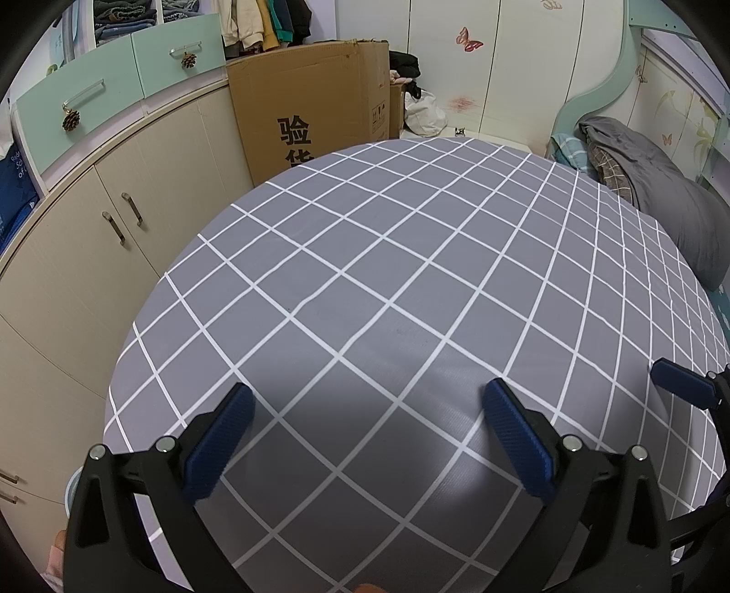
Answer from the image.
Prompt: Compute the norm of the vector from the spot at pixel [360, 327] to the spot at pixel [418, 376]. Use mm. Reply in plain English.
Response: The distance separating the spot at pixel [360, 327] and the spot at pixel [418, 376] is roughly 36mm.

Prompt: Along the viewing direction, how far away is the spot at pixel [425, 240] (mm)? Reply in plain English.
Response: The spot at pixel [425, 240] lies at roughly 169mm from the camera.

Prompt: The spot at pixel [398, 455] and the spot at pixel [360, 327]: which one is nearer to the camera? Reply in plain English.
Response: Weighing the spot at pixel [398, 455] against the spot at pixel [360, 327] for camera distance, the nearer is the spot at pixel [398, 455].

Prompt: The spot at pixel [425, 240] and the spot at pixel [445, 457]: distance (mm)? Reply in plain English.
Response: From the spot at pixel [425, 240] to the spot at pixel [445, 457] it is 124mm.

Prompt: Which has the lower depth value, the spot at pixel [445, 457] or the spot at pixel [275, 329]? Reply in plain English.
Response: Out of the spot at pixel [445, 457] and the spot at pixel [275, 329], closest to the camera is the spot at pixel [445, 457].

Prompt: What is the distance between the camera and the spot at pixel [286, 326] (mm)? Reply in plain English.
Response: Seen from the camera, the spot at pixel [286, 326] lies at a depth of 134mm.

